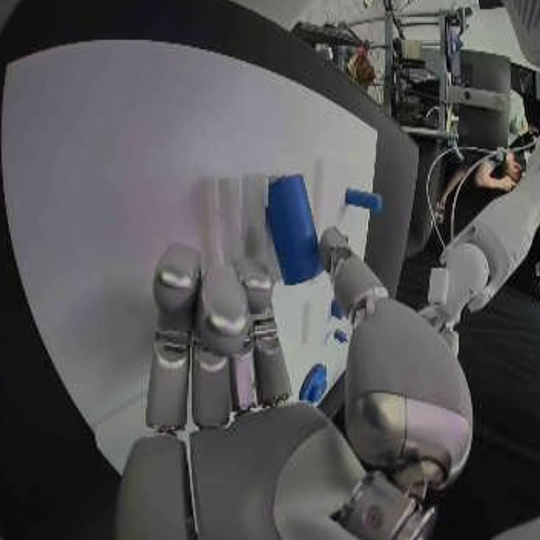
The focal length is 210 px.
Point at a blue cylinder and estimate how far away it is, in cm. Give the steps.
Location: (290, 215)
Edge pixels: (272, 234), (314, 225)
Apparent size = √((314 − 272)² + (234 − 225)²) = 43 px
Physical size ≈ 3.0 cm
Distance = focal length × physical size ÷ apparent size = 210 × 3.0 ÷ 43 = 14.7 cm
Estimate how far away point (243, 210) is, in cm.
14.0
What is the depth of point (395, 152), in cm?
36.1
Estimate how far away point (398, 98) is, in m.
1.00
